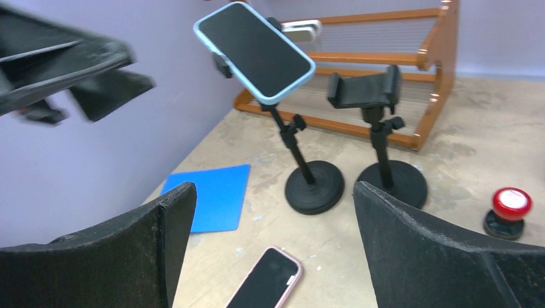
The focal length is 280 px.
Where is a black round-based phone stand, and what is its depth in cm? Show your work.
Position in the image: (313, 198)
Edges: (288, 201), (341, 174)
Apparent span = √((341 − 288)² + (201 − 174)²) = 59 px
Real span ≈ 10.7 cm
Depth = focal length × real span ÷ apparent span = 280 × 10.7 ÷ 59 = 50.8 cm
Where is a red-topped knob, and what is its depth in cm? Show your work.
Position in the image: (511, 200)
Edges: (512, 187), (512, 221)
Apparent span = 221 − 187 = 34 px
Real span ≈ 3.9 cm
Depth = focal length × real span ÷ apparent span = 280 × 3.9 ÷ 34 = 32.1 cm
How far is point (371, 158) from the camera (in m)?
0.512
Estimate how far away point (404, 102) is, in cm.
56.4
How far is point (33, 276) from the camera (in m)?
0.051
